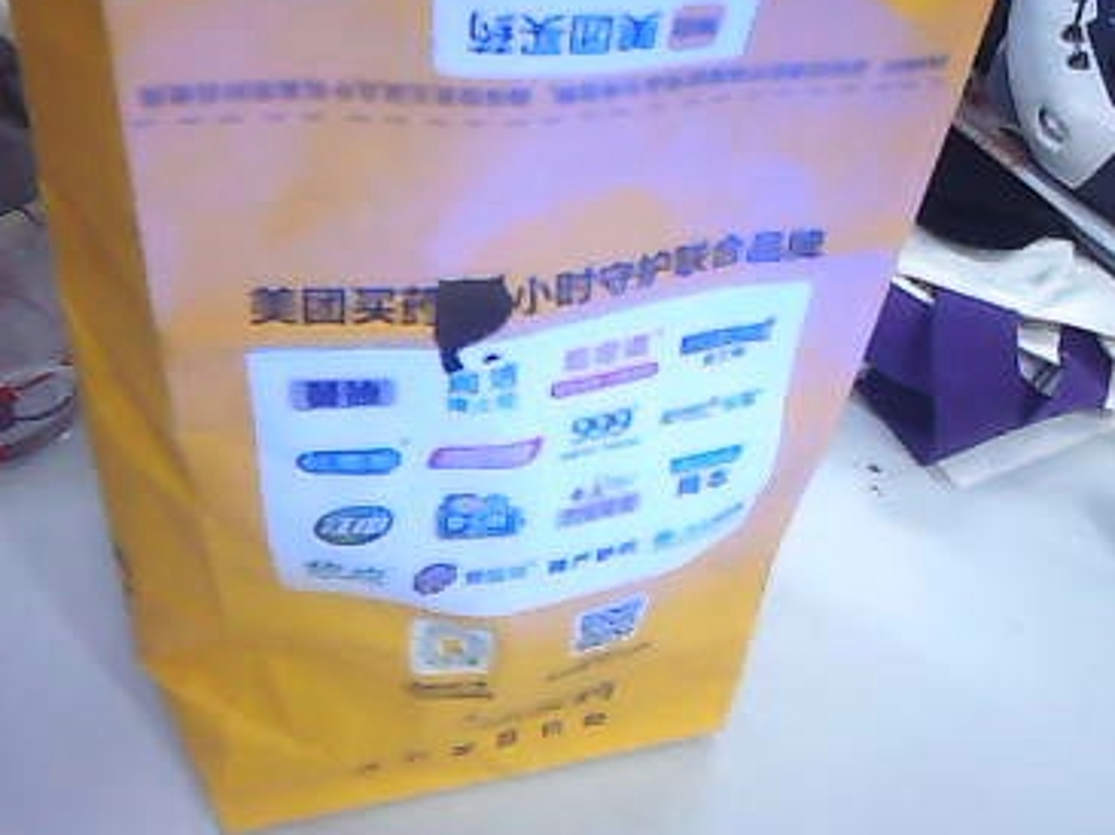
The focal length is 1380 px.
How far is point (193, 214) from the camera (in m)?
0.227
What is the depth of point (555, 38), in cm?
21.6
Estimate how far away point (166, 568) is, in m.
0.321
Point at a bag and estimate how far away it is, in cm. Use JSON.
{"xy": [495, 31], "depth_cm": 21.2}
